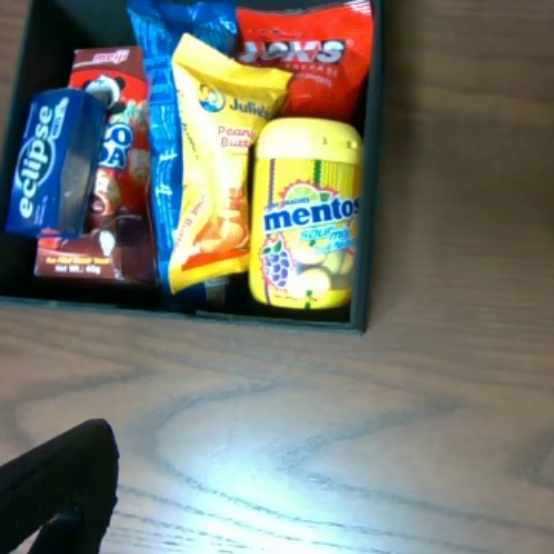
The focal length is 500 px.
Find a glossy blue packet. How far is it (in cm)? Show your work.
Position in the image: (66, 117)
Edge pixels: (42, 231), (71, 89)
Size in pixels = √((71 − 42)² + (231 − 89)²) = 145 px
Real size ≈ 7.6 cm
Distance = focal length × real size ÷ size in pixels = 500 × 7.6 ÷ 145 = 26.2 cm
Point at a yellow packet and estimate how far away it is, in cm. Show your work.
Position in the image: (230, 93)
Edge pixels: (181, 290), (233, 60)
Size in pixels = √((233 − 181)² + (290 − 60)²) = 236 px
Real size ≈ 11.8 cm
Distance = focal length × real size ÷ size in pixels = 500 × 11.8 ÷ 236 = 25.0 cm
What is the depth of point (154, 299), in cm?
28.8
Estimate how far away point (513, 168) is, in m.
0.319
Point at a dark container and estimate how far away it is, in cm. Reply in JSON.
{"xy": [70, 25], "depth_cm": 30.0}
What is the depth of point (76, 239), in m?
0.275
